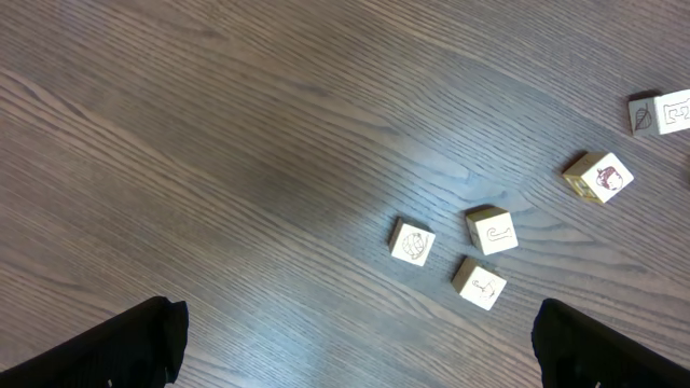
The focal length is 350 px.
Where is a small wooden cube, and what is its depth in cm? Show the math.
Position in the image: (478, 283)
Endpoints: (466, 300), (487, 269)
Span in the image = √((487 − 466)² + (300 − 269)²) = 37 px
True span ≈ 3.1 cm
Depth = focal length × true span ÷ span in the image = 350 × 3.1 ÷ 37 = 29.3 cm
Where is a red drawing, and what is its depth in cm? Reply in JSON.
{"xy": [609, 179], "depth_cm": 28.0}
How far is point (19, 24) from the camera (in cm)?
32.1
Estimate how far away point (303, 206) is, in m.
0.326
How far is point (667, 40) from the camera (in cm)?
29.4
